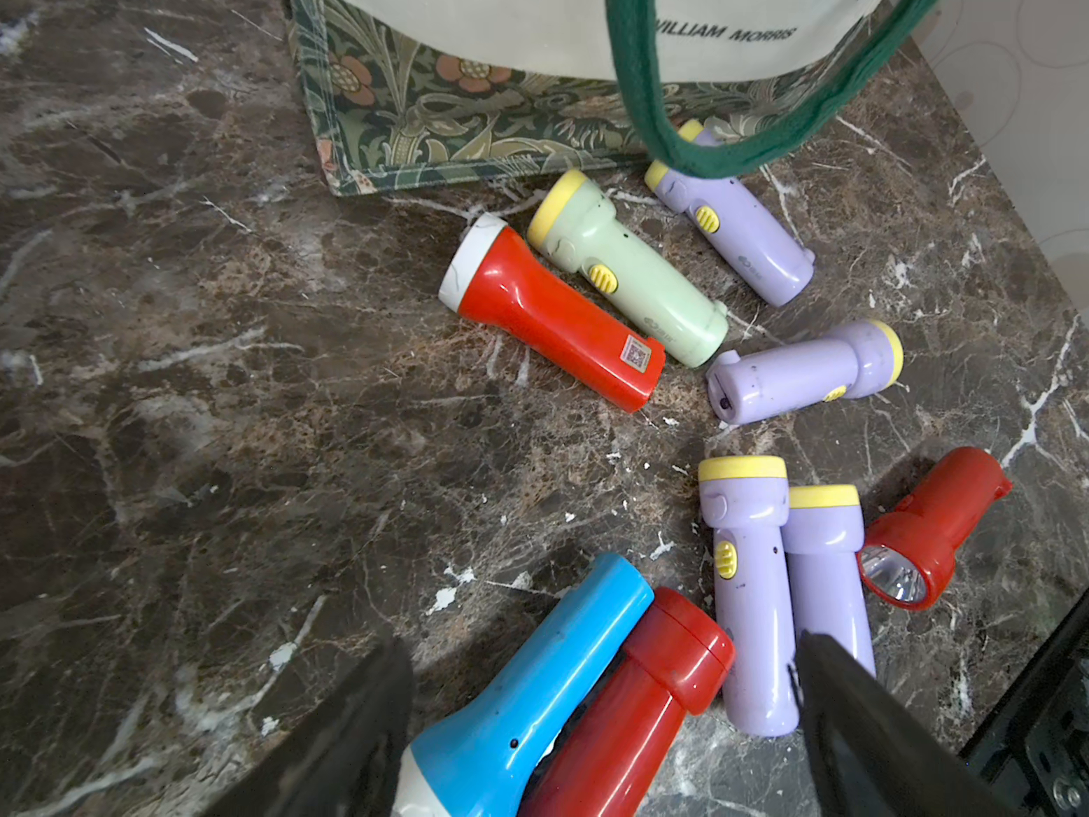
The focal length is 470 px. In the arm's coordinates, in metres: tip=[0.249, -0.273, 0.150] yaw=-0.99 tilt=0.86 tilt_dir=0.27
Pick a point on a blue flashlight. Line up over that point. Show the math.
Blue flashlight: at (534, 688)
Going straight down, the gripper lands at: (503, 614)
Error right in the image ≈ 0.008 m
Error up in the image ≈ -0.024 m
Image right, in the arm's axes = (cos(yaw), sin(yaw)) = (cos(-0.99), sin(-0.99)) = (0.549, -0.836)
Image up, in the arm's axes = (-sin(yaw), cos(yaw)) = (0.836, 0.549)
Move = error right × image right + error up × image up = 0.008 × (0.549, -0.836) + (-0.024) × (0.836, 0.549) = (-0.016, -0.020) m
Goal = tip + move = (0.249, -0.273) + (-0.016, -0.020) = (0.233, -0.293) m
Distance to move = √((-0.016)² + (-0.020)²) = 0.026 m
Lined up before moving (within 0.02 m)? 0.026 ≥ 0.02, so no
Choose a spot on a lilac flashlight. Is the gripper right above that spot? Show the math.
Lilac flashlight: at (736, 232)
Going straight down, the gripper lands at: (503, 614)
Error right in the image ≈ 0.129 m
Error up in the image ≈ 0.209 m
Image right, in the arm's axes = (cos(yaw), sin(yaw)) = (cos(-0.99), sin(-0.99)) = (0.549, -0.836)
Image up, in the arm's axes = (-sin(yaw), cos(yaw)) = (0.836, 0.549)
Move = error right × image right + error up × image up = 0.129 × (0.549, -0.836) + 0.209 × (0.836, 0.549) = (0.246, 0.007) m
Goal = tip + move = (0.249, -0.273) + (0.246, 0.007) = (0.495, -0.266) m
Distance to move = √(0.246² + 0.007²) = 0.246 m
Lined up (within 0.02 m)? 0.246 ≥ 0.02, so no
